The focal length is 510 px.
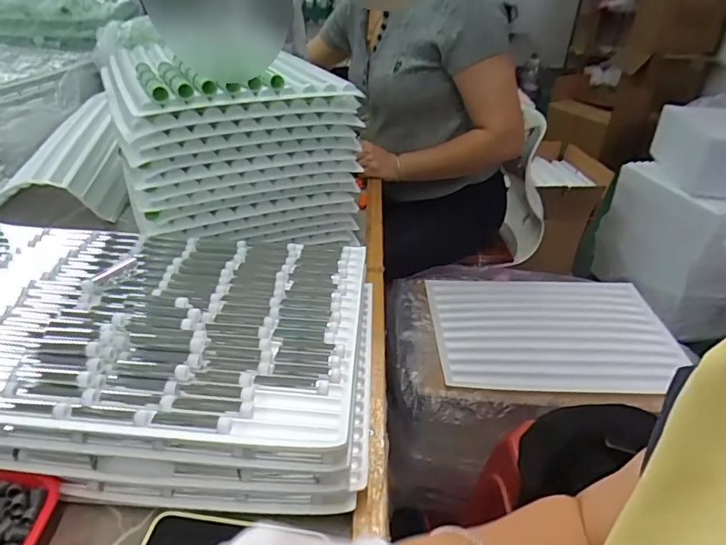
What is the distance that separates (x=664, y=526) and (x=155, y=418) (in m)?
0.34

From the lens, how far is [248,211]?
72.1 centimetres

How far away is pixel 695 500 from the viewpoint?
0.22 metres

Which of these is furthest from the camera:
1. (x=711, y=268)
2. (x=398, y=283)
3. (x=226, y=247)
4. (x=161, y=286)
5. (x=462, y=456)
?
(x=711, y=268)

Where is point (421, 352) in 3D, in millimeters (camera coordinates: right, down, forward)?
(109, 149, 951)

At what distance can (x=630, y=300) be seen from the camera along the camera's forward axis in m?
1.08

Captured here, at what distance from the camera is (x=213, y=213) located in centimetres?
70.0

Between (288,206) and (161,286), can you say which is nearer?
(161,286)

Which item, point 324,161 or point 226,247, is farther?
point 324,161

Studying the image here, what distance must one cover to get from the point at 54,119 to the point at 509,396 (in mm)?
1087

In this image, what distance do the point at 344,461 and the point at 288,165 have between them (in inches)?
17.35

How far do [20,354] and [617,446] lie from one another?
2.378 feet

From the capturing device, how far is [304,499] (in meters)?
0.43

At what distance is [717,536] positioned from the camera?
20.6cm

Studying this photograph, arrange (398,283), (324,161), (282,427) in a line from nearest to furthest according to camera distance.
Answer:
(282,427)
(324,161)
(398,283)

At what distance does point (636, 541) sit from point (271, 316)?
370 mm

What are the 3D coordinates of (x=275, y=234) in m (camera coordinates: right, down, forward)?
(-0.132, -0.057, 0.761)

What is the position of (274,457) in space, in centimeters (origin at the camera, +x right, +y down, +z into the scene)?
(-7.1, 14.9, 40.7)

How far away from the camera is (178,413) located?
39.7cm

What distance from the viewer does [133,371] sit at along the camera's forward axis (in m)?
0.43

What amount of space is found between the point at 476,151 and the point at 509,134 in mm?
75

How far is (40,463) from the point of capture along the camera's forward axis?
0.41 m
